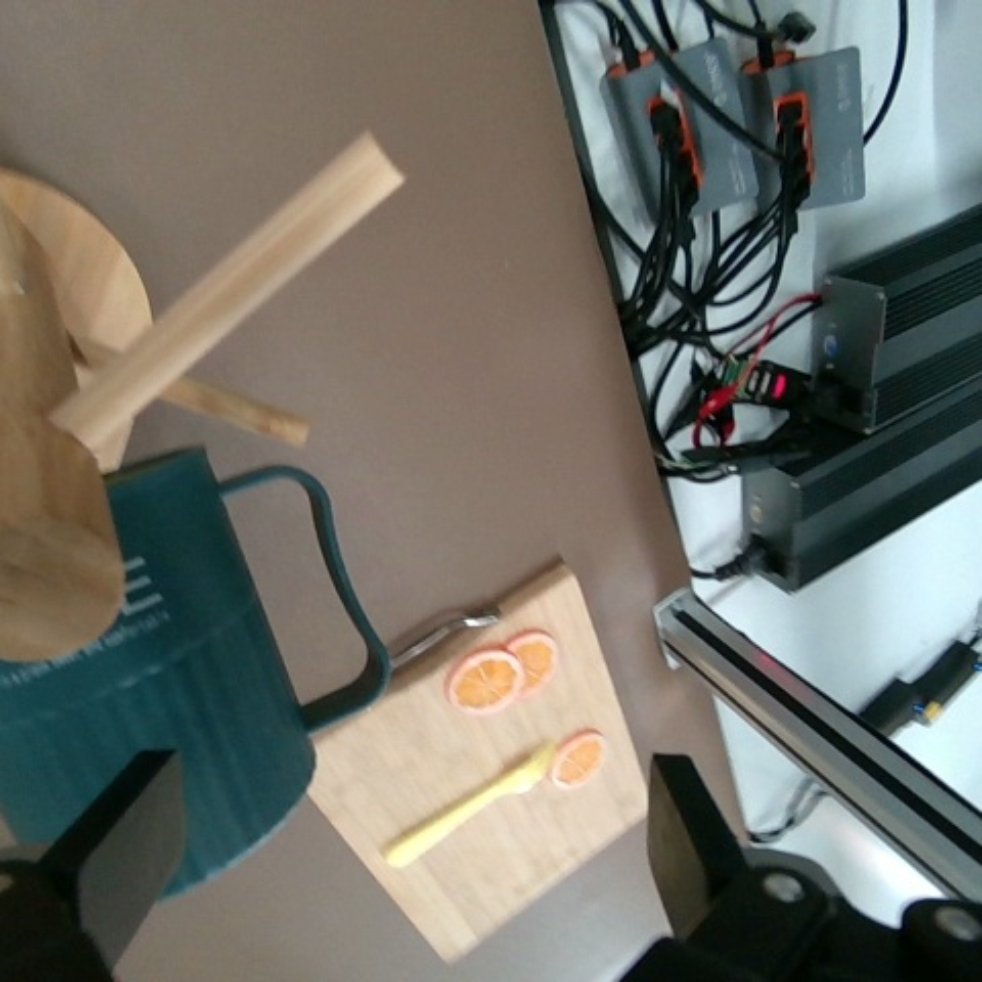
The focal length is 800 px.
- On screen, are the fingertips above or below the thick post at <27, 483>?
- In the picture, the fingertips are below the thick post at <27, 483>.
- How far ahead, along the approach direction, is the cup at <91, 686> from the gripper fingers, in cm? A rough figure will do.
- Close to 1 centimetre.
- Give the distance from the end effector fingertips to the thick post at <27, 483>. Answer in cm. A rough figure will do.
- Something like 10 centimetres.
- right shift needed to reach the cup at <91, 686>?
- no
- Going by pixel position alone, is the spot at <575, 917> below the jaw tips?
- Yes.
